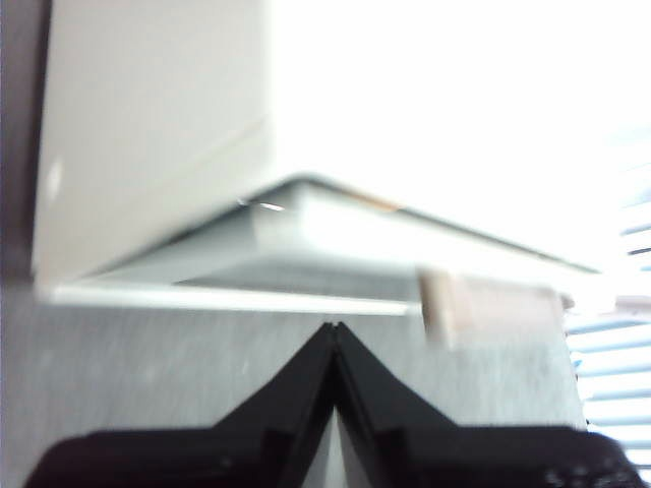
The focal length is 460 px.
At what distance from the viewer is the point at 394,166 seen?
0.449ft

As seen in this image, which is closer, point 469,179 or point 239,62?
point 239,62

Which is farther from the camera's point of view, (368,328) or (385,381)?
(368,328)

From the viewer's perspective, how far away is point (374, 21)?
0.141 m

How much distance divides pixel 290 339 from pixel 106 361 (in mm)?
139

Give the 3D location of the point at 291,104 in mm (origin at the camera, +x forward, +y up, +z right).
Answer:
(109, 33, -10)

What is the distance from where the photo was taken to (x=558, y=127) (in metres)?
0.267

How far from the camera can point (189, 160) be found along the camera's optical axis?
0.429 feet

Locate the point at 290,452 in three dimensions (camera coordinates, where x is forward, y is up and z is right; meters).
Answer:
(0.071, -0.032, -0.007)

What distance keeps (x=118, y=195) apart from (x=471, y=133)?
0.133 meters

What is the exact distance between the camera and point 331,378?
109 mm

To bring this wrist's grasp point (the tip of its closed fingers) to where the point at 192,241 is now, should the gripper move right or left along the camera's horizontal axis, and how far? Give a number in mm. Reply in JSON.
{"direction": "left", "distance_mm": 47}

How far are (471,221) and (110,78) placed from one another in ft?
0.481

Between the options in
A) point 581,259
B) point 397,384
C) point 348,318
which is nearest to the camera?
point 397,384

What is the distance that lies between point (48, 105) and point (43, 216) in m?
0.060

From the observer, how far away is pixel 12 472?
214 mm

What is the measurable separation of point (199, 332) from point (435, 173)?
0.693 ft

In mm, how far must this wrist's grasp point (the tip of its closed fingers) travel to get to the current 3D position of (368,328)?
319

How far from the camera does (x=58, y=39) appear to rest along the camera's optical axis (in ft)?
0.779

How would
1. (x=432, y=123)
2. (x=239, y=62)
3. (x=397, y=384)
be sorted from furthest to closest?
(x=432, y=123), (x=239, y=62), (x=397, y=384)

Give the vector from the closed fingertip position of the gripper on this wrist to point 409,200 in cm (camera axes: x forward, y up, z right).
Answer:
(1.7, 4.3, 2.2)

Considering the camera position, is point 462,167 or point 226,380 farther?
point 226,380

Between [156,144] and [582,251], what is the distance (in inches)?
9.71

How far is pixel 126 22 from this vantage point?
17.1 cm

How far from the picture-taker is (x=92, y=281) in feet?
0.775

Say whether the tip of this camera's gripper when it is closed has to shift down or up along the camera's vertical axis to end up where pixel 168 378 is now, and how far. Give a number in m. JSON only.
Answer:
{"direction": "down", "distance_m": 0.052}

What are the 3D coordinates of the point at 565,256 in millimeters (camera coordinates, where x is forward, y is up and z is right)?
(256, -7, 128)
